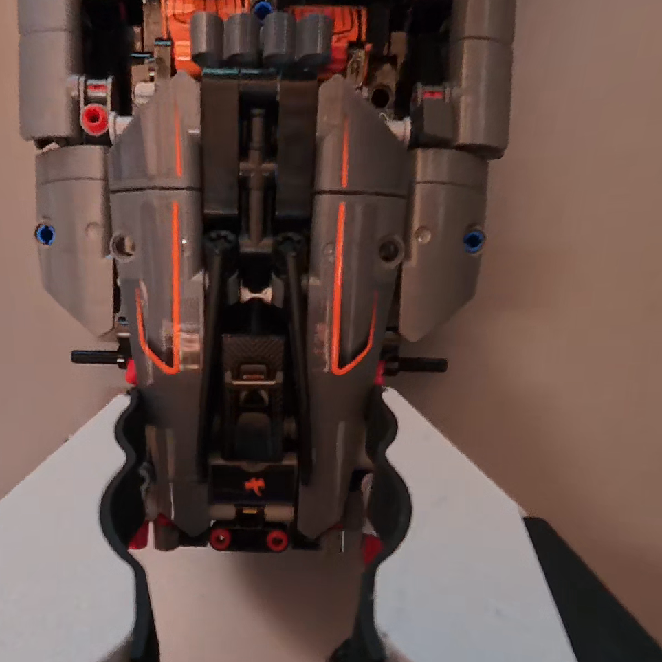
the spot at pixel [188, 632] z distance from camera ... 18.5 centimeters.
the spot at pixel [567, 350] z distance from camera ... 20.4 centimeters.
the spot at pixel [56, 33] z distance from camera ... 14.3 centimeters.
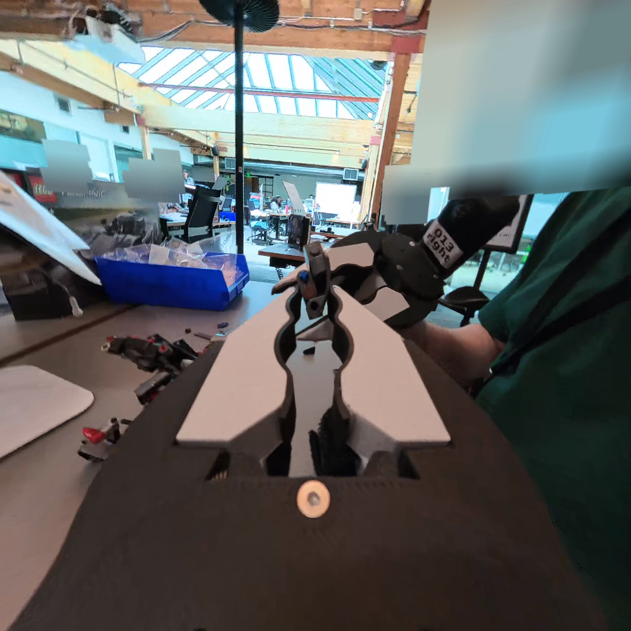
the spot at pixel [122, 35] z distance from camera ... 318.8 centimeters.
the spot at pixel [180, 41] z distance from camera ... 356.8 centimeters.
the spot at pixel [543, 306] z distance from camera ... 26.5 centimeters.
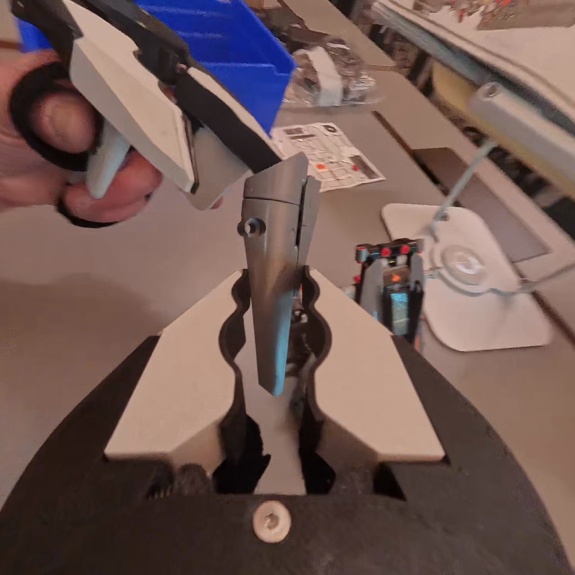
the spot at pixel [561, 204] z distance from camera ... 102.9 centimeters.
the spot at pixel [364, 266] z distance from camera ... 21.3 centimeters.
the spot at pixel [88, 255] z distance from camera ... 30.4 centimeters.
